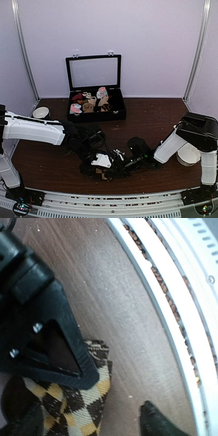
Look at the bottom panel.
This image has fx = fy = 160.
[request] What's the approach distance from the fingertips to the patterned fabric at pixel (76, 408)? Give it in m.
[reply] 0.011 m
